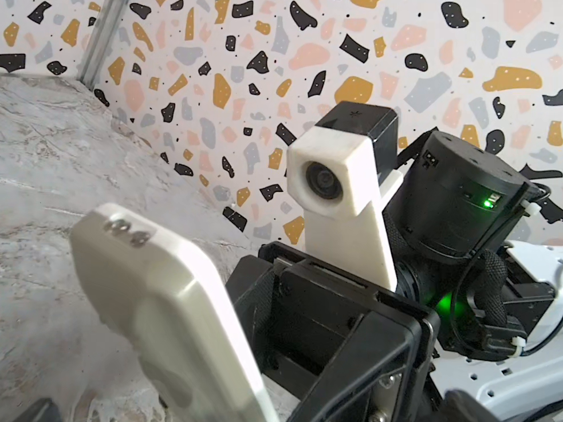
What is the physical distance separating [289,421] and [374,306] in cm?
6.5

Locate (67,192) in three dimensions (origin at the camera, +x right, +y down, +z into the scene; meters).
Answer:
(-0.295, -0.024, 0.504)

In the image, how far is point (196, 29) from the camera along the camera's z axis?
0.732 metres

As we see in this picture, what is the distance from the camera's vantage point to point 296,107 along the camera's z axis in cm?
71.6

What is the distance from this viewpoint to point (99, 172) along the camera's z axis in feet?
1.906

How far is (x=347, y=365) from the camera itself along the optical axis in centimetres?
16.0

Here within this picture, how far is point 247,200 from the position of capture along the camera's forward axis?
2.559ft

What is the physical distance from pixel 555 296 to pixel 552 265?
28 mm

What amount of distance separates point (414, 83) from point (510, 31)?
0.146m

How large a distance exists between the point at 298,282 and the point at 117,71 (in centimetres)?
76.6

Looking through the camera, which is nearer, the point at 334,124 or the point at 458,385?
the point at 334,124

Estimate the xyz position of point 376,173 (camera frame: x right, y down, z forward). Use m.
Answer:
(0.039, -0.015, 0.168)

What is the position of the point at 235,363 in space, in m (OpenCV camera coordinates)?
(-0.013, 0.039, 0.106)

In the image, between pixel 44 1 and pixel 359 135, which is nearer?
pixel 359 135

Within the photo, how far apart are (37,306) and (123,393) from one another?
4.66 inches

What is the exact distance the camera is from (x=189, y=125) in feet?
2.557

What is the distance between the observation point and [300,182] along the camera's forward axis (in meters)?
0.179

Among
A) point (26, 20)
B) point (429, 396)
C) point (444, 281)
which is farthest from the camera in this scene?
point (26, 20)

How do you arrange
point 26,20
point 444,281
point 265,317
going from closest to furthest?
1. point 265,317
2. point 444,281
3. point 26,20

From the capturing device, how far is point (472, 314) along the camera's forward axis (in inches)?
10.66

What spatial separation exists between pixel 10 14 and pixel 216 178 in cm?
44.1

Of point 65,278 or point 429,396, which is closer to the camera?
point 429,396

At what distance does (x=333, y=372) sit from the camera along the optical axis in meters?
0.158
